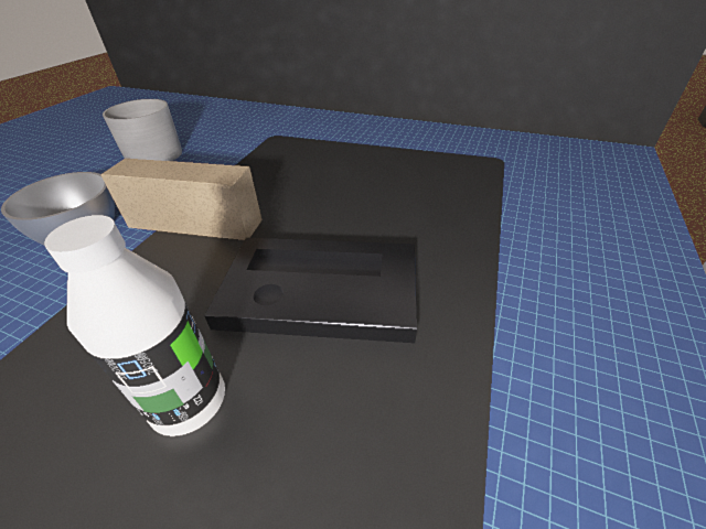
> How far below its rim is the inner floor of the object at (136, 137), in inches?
3
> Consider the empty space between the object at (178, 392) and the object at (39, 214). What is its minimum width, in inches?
10
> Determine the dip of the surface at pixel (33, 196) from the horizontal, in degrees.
83
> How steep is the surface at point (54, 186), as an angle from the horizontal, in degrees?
84
